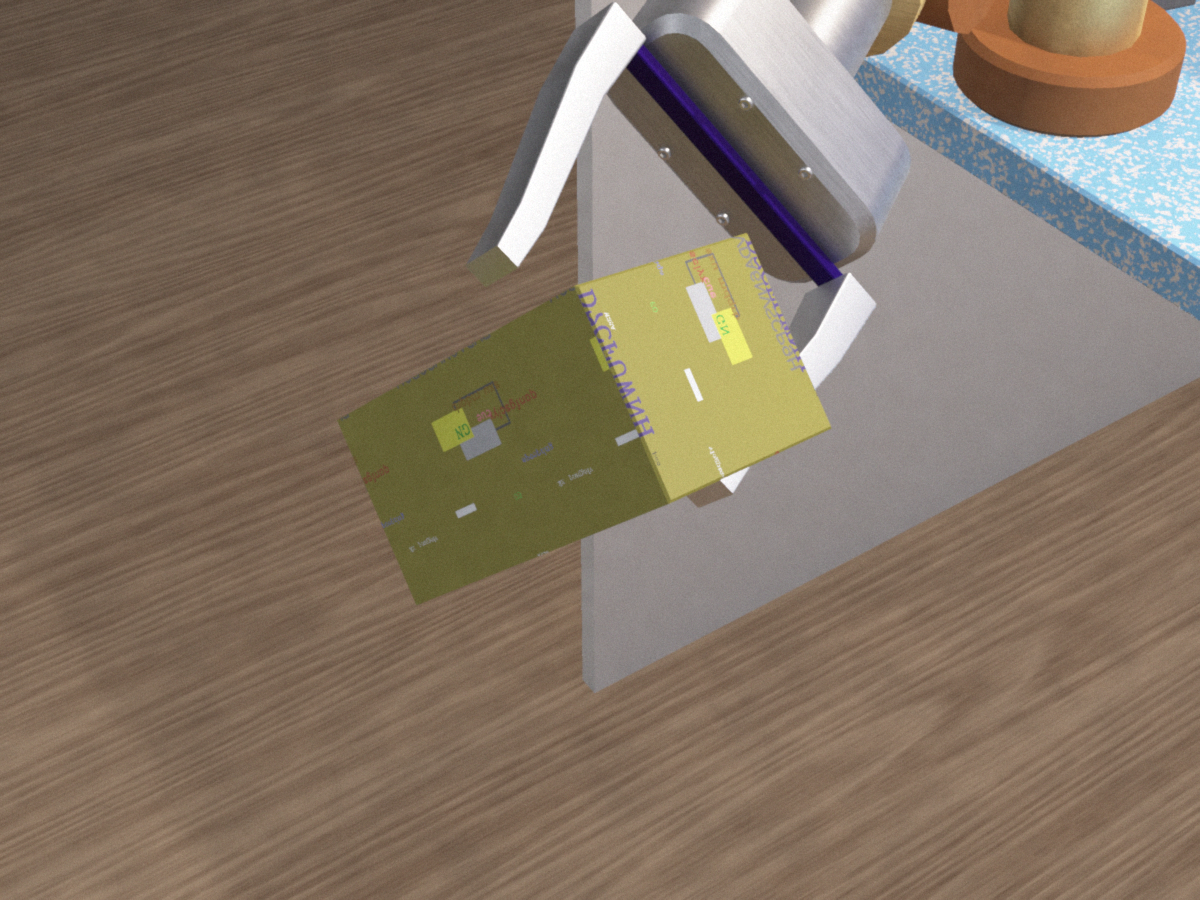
> How far from the box at column 583, row 416 is point column 1172, row 621?
4.4 feet.
> How much farther into the scene does point column 371, row 112 lie than the box at column 583, row 416?
6.3 feet.
> Estimate the camera's range to point column 331, row 620.
5.6 feet.
> At what distance from the camera does point column 1172, row 621 appear?
5.6 feet.
